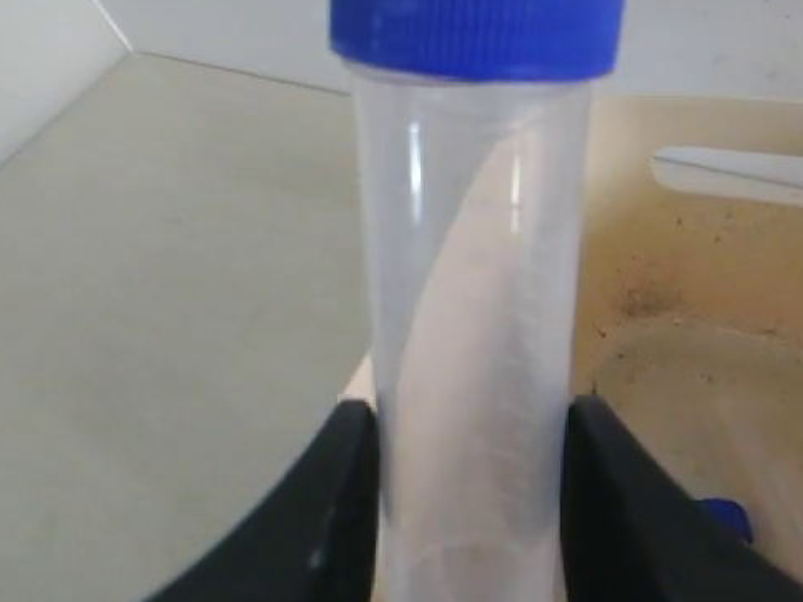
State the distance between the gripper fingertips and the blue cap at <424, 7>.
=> Something like 67 millimeters.
